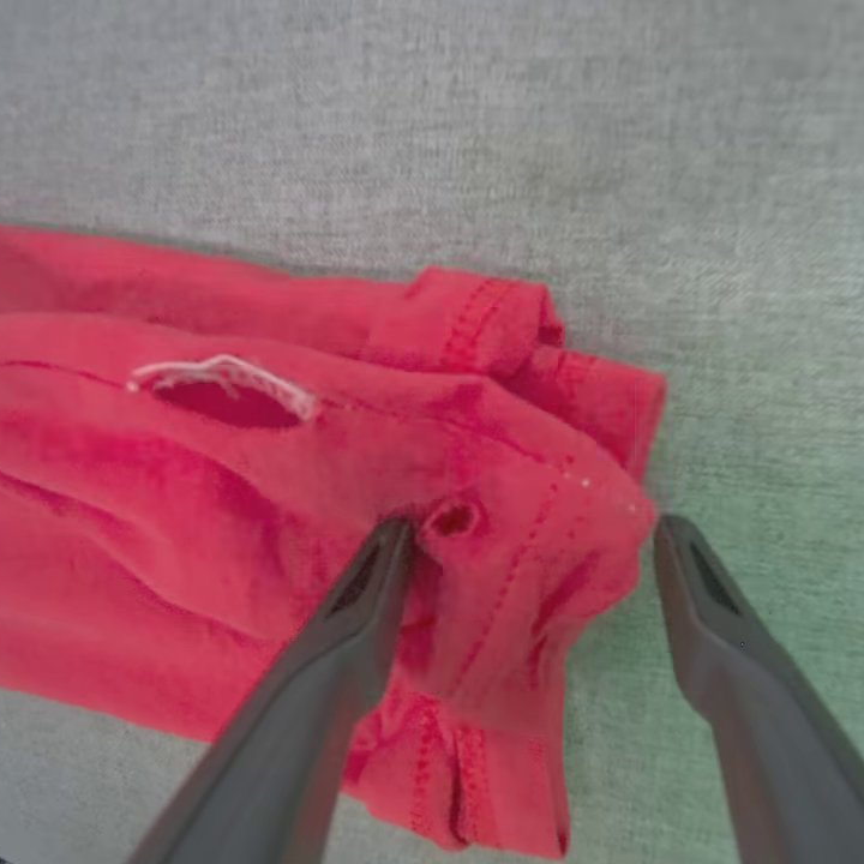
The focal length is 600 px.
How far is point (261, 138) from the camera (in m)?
0.120
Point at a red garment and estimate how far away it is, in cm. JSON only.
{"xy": [64, 523], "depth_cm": 12.6}
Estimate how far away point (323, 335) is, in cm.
10.8
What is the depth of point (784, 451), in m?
0.103
